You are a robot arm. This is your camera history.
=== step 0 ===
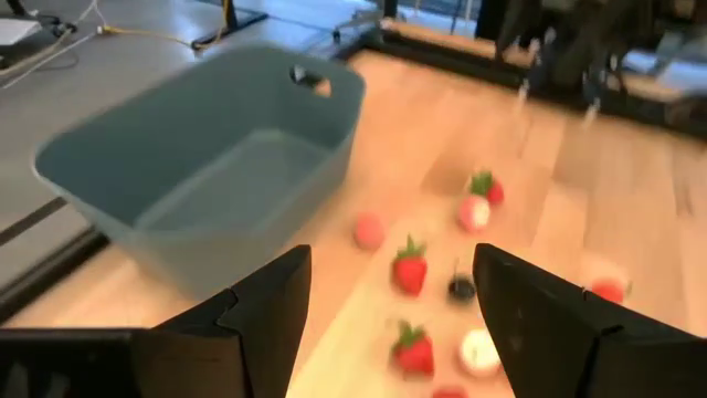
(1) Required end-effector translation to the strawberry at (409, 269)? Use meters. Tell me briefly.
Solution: 0.037 metres right, 0.114 metres down and 0.191 metres forward from the fingertips.
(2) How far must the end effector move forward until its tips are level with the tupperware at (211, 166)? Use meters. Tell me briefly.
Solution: Around 0.335 metres forward.
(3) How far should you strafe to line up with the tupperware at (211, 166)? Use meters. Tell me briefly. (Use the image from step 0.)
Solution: 0.192 metres left.
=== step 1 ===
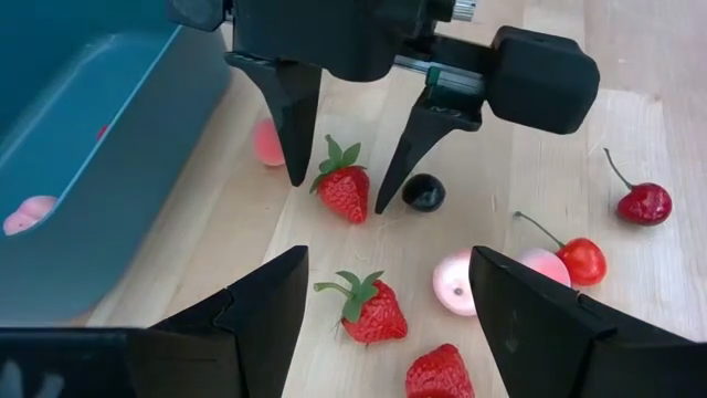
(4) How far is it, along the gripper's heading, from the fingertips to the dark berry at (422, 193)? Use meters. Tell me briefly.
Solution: Something like 0.104 metres.
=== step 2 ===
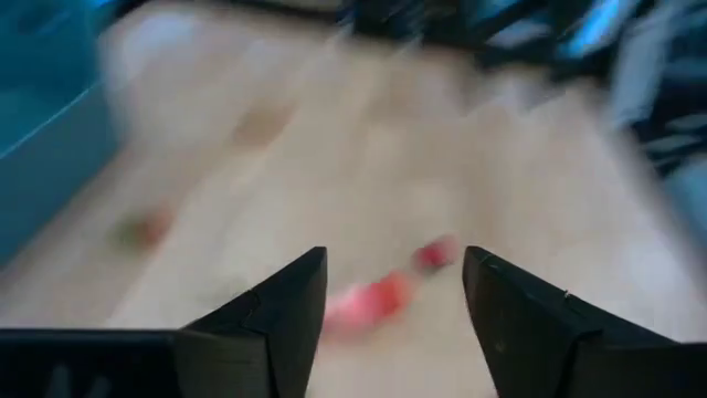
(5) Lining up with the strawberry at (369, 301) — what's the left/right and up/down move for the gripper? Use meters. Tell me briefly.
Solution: Move 0.002 metres left and 0.085 metres down to align with the strawberry at (369, 301).
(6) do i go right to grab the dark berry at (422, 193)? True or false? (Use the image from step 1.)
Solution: True.
